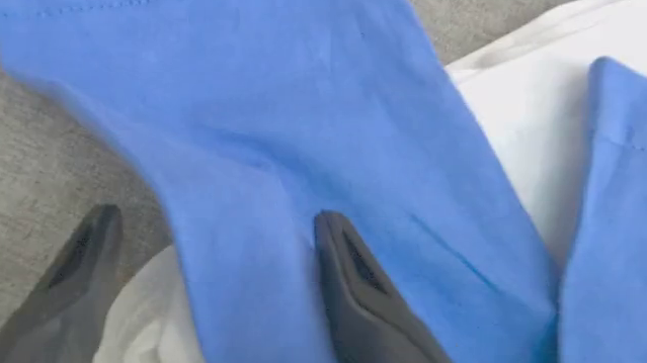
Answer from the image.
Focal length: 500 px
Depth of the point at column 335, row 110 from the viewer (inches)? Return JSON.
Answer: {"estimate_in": 5.1}
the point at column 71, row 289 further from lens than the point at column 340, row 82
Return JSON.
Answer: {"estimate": false}
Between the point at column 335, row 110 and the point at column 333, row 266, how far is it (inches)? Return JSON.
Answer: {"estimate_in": 1.9}
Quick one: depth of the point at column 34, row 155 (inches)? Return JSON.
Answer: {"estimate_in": 4.0}
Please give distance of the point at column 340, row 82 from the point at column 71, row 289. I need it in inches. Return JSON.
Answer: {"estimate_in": 3.3}
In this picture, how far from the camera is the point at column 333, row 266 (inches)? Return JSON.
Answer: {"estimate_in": 3.8}
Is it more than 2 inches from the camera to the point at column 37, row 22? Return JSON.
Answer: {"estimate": true}
